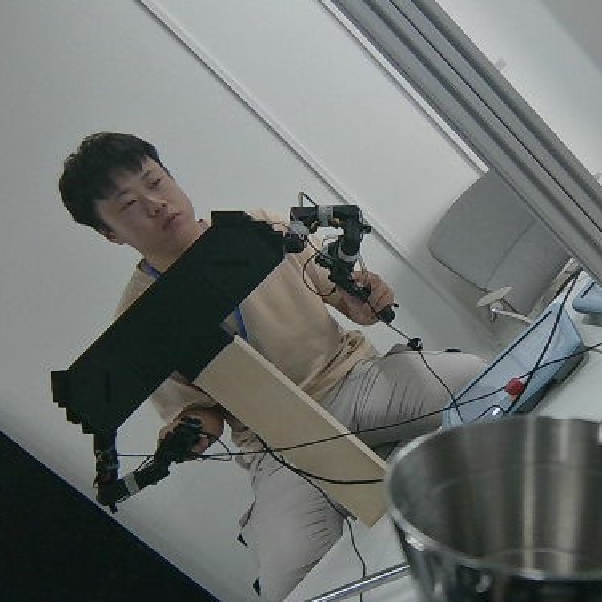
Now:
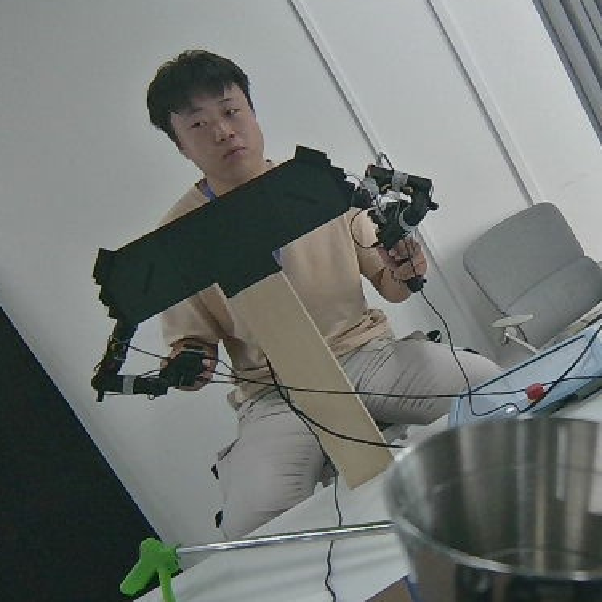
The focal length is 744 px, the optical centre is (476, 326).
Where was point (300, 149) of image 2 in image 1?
[216, 215]
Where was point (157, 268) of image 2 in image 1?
[113, 375]
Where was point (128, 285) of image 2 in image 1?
[90, 399]
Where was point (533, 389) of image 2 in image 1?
[513, 385]
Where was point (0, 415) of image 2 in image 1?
[33, 533]
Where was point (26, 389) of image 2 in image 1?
[49, 502]
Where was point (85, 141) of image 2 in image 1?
[28, 247]
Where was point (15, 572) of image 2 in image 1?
out of view
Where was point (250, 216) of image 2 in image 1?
[187, 298]
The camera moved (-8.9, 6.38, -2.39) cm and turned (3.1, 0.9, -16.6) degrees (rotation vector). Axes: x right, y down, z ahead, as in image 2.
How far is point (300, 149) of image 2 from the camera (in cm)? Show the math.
Same point in image 1: (216, 215)
Lens distortion: small
Without the rotation = (216, 215) rotated by (-3.1, -0.9, 16.6) degrees = (242, 184)
Parallax in x = 242 - 300 = -58 px
Pixels from centre = 242 - 476 = -234 px
Depth = (focal length · move right - pixels from centre · move ahead) / parallax = (744 · (-8.9) - (-234) · (-2.39)) / (-58) = (-6621.6 - 559.26) / (-58) = -7180.86 / (-58) = 123.8 cm
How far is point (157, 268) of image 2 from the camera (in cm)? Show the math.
Same point in image 1: (113, 375)
Lens distortion: small
Without the rotation = (113, 375) rotated by (-3.1, -0.9, 16.6) degrees = (93, 307)
Parallax in x = 93 - 157 = -64 px
Pixels from centre = 93 - 476 = -383 px
Depth = (focal length · move right - pixels from centre · move ahead) / parallax = (744 · (-8.9) - (-383) · (-2.39)) / (-64) = (-6621.6 - 915.37) / (-64) = -7536.97 / (-64) = 117.8 cm
